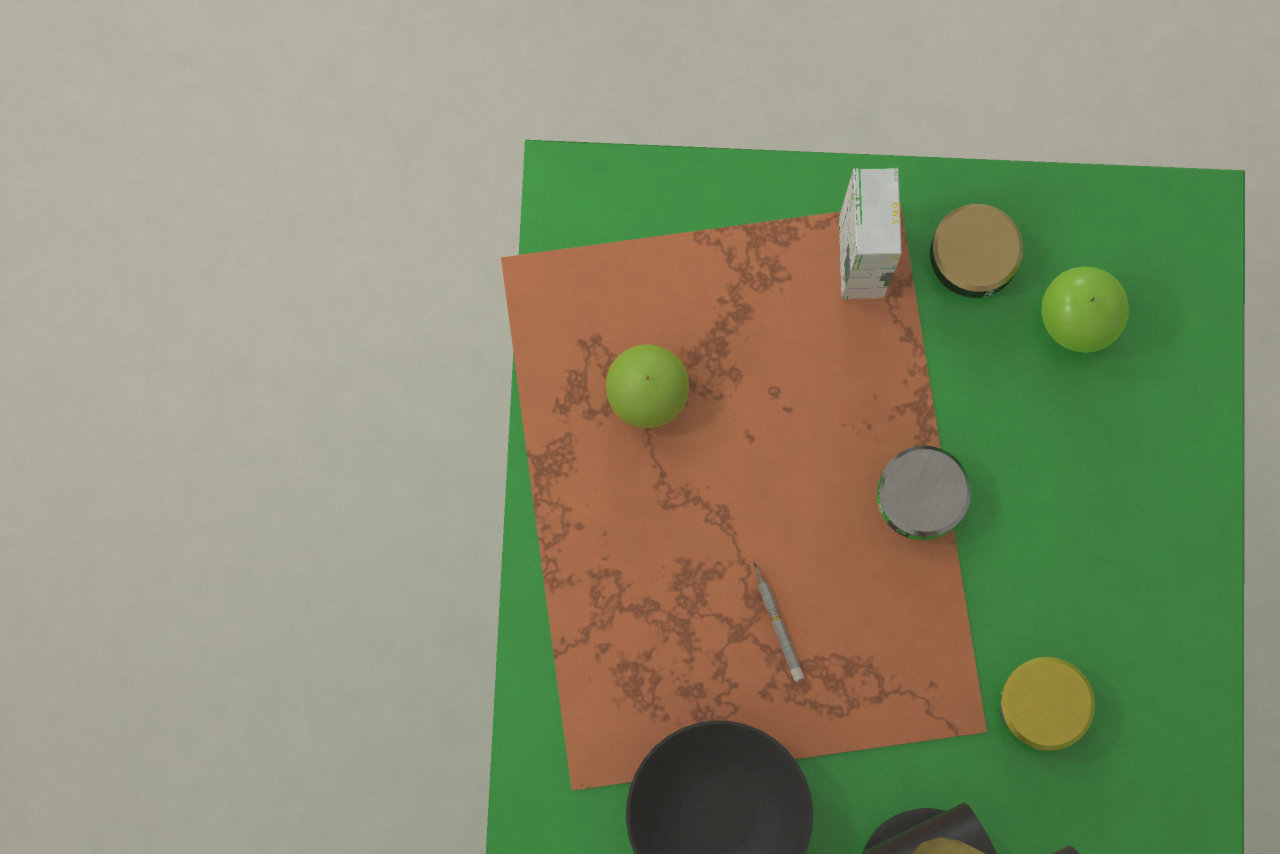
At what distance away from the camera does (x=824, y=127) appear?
3.264 m

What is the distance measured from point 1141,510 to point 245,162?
138.1 centimetres

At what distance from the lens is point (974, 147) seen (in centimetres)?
325.9

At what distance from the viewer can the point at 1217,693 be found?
2.342 m

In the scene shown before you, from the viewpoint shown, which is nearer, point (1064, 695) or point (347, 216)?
point (1064, 695)

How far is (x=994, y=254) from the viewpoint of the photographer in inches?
93.76

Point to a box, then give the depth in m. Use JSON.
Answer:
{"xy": [869, 233], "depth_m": 2.242}

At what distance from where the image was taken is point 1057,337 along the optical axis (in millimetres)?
2358

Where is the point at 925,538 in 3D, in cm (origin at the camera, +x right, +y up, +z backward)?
(26.4, -10.3, -234.8)

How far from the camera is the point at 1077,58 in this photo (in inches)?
129.13

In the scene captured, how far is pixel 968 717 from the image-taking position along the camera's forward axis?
2336 millimetres

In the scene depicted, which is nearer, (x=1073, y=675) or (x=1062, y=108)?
(x=1073, y=675)

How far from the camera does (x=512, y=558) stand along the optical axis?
2365 mm

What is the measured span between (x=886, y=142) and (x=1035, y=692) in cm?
113.0

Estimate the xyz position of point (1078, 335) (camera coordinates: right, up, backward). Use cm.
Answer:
(40.5, 8.4, -234.1)

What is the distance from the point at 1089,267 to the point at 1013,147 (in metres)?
0.925

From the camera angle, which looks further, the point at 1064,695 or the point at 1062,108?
the point at 1062,108

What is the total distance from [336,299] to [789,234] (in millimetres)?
962
